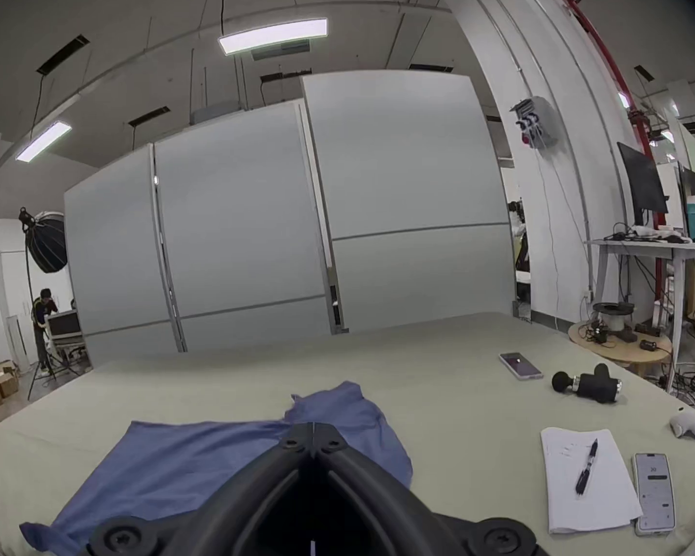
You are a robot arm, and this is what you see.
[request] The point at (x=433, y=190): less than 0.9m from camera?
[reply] no
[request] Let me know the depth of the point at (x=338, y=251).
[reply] 1.56m
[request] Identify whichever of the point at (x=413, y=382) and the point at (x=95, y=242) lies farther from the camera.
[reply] the point at (x=95, y=242)
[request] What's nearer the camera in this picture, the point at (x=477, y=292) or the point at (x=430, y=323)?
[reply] the point at (x=430, y=323)
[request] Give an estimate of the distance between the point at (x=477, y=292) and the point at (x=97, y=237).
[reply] 2.62m
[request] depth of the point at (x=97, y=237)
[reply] 1.41m
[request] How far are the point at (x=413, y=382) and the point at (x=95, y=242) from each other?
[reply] 2.17m
